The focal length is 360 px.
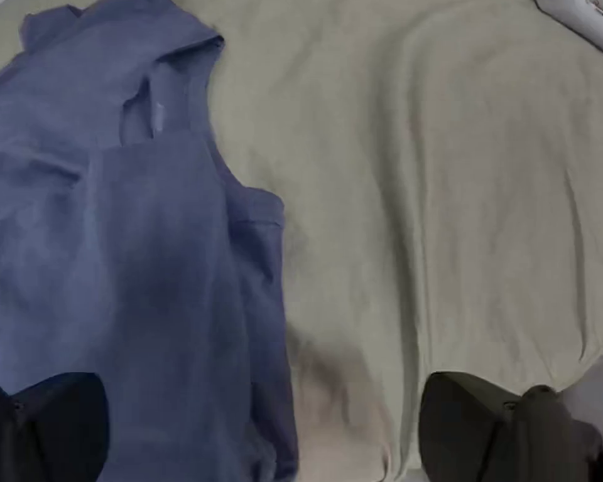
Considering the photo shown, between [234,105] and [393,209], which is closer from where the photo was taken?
[393,209]

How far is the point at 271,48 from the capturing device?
255 millimetres

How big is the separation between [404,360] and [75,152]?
25.2 cm

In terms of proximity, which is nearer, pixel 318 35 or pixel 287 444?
pixel 287 444

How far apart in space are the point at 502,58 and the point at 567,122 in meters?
0.075

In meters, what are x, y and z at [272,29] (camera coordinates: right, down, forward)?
(-0.021, -0.182, 0.271)

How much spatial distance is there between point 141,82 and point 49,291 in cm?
17.1

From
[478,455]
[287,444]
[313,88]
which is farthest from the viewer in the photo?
[313,88]

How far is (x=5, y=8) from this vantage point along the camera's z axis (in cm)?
53.6

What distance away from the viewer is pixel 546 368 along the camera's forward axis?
137 mm

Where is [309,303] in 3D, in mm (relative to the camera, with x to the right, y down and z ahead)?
(4, 29, 162)

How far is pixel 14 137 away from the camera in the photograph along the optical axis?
0.825ft

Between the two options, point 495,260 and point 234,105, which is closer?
point 495,260

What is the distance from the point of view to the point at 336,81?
0.229m

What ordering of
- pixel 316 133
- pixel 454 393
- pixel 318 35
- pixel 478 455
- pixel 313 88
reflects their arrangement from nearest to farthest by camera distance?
pixel 478 455 < pixel 454 393 < pixel 316 133 < pixel 313 88 < pixel 318 35

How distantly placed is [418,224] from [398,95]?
0.316 ft

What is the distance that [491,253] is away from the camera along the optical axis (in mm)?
164

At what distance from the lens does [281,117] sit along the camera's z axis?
0.714 ft

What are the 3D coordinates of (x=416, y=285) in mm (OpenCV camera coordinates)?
(53, 21, 160)

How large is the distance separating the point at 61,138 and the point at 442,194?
0.278 metres

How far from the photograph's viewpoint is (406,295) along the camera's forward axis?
0.159m

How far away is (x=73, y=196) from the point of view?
0.642ft

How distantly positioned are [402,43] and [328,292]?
205 millimetres
